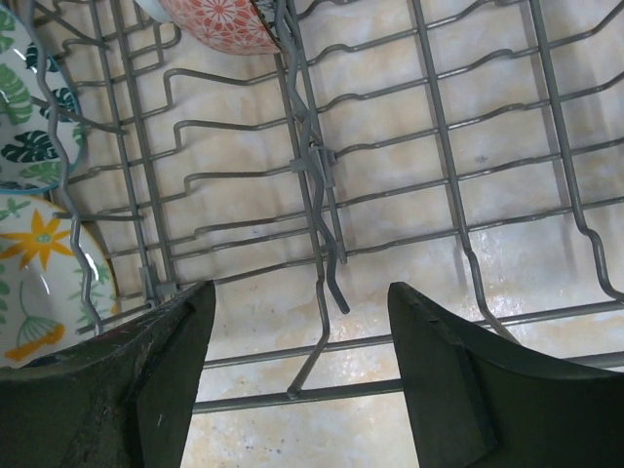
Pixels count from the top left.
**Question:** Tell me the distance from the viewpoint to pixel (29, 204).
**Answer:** 22.4 centimeters

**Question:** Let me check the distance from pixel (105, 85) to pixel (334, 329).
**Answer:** 22.4 centimeters

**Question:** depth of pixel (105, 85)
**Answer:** 25.8 centimeters

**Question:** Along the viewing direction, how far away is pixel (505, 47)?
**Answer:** 20.7 centimeters

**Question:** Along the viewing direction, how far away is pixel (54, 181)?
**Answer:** 24.3 centimeters

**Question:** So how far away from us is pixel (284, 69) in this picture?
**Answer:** 23.2 centimeters

